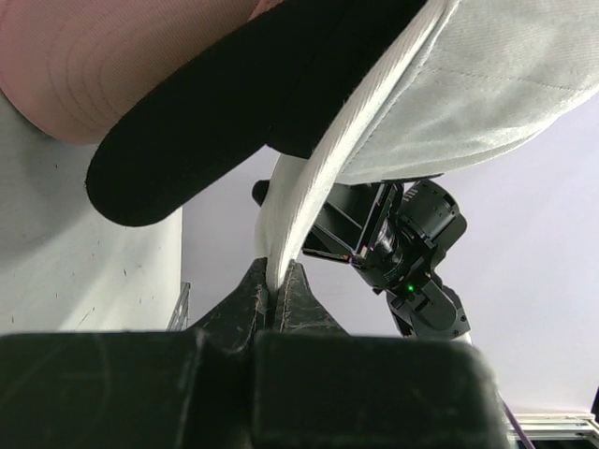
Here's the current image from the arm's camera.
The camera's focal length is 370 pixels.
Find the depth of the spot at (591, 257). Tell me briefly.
Looking through the camera, the spot at (591, 257) is about 73.6 centimeters away.
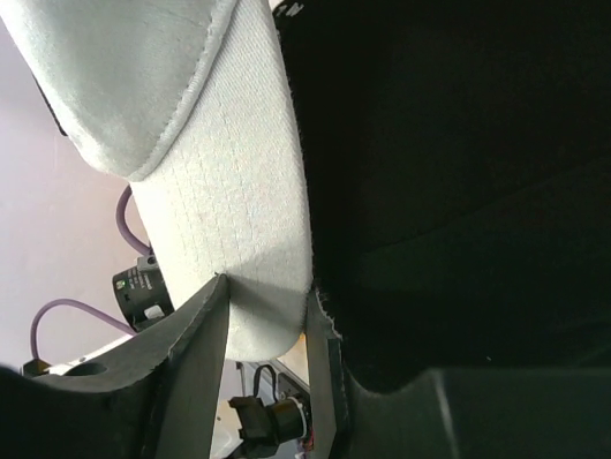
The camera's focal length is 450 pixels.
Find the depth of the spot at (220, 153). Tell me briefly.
Looking through the camera, the spot at (220, 153) is about 13.2 centimeters away.
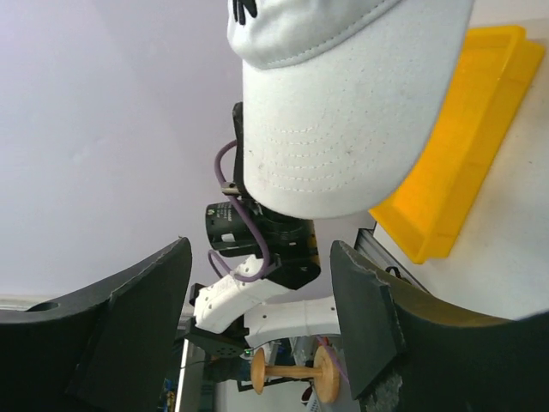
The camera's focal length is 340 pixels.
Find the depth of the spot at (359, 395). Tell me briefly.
Looking through the camera, the spot at (359, 395) is about 10.3 centimeters away.
